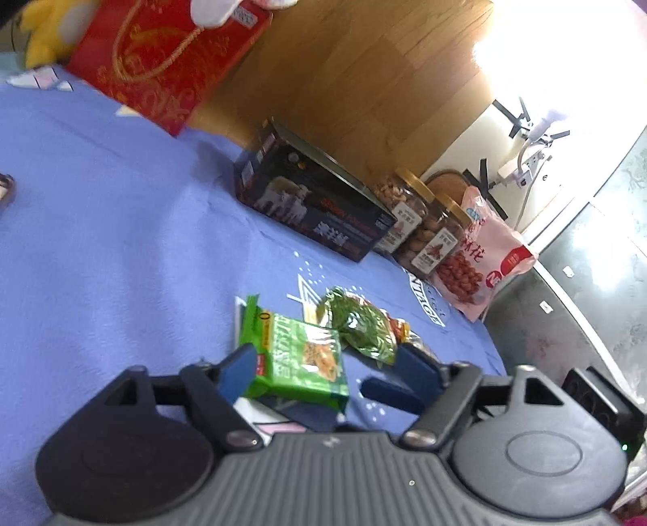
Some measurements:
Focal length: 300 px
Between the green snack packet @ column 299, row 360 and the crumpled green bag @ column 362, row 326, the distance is 103 mm.
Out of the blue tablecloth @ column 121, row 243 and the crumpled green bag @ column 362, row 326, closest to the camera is the blue tablecloth.
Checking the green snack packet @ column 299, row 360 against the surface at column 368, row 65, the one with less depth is the green snack packet @ column 299, row 360.
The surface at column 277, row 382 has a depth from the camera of 155 mm.
